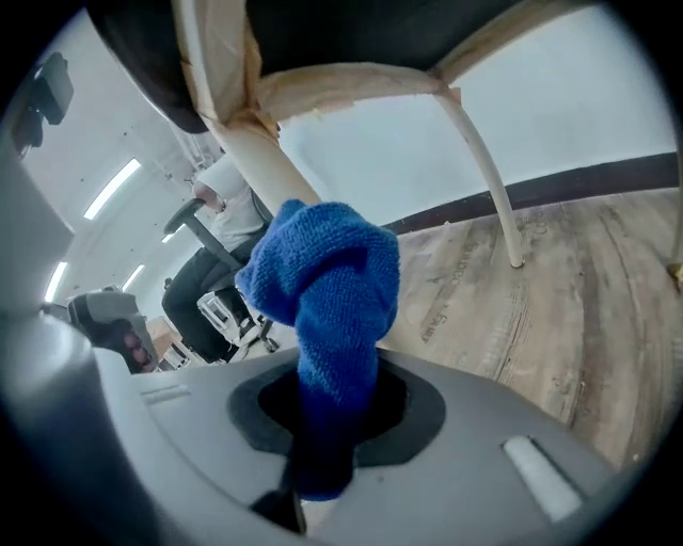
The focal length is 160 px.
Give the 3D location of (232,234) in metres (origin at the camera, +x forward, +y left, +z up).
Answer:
(0.672, 0.517, 0.162)

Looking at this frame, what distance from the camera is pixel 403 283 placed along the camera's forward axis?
19.89 inches

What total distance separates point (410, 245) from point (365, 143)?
0.508 m

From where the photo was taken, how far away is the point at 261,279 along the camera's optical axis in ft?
0.241

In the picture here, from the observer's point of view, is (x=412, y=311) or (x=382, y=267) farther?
(x=412, y=311)

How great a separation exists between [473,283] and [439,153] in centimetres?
45.5

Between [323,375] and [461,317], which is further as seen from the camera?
[461,317]

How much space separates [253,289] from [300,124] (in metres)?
1.124

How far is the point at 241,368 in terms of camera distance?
6.3cm

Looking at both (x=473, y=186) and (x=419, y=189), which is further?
(x=419, y=189)

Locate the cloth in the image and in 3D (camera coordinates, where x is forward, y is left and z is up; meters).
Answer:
(326, 289), at (0.072, 0.007, -0.010)

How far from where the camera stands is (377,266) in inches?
2.99

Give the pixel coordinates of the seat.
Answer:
(251, 101)

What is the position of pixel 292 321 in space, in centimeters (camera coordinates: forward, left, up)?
(8.0, 2.5, -2.8)

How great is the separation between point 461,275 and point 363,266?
0.412 m

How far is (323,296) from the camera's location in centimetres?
7.2

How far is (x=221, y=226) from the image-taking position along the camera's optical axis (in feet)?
2.151

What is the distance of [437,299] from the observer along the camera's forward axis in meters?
0.361

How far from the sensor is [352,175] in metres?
0.807
